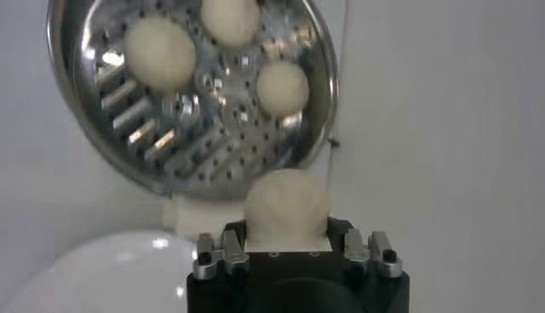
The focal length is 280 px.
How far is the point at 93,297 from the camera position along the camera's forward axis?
390mm

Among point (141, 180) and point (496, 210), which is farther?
point (496, 210)

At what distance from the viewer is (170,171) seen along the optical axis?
0.323 metres

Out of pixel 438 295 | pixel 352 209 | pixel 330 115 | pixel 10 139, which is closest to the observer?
pixel 330 115

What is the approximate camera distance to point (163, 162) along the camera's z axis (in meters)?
0.320

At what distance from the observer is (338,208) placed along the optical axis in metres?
0.604

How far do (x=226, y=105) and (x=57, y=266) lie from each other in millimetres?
305

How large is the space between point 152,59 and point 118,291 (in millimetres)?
333

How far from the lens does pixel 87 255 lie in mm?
380

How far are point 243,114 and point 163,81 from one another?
0.351 feet

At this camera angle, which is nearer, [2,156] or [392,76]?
[2,156]

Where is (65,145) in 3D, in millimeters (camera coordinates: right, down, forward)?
(-300, -24, 398)

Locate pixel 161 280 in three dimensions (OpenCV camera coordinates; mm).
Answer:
(-175, 184, 432)

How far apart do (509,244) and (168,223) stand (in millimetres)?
998

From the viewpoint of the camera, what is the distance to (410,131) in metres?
0.726

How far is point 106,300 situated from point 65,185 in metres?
0.174

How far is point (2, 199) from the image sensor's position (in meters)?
0.362

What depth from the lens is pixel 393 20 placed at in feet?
2.405

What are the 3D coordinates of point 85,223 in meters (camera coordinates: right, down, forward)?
(-0.272, 0.089, 0.400)

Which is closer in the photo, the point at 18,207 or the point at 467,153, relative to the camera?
the point at 18,207

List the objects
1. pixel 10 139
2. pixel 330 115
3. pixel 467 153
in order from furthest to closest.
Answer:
pixel 467 153, pixel 10 139, pixel 330 115

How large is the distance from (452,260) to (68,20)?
91.2 cm

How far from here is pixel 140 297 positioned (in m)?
0.418
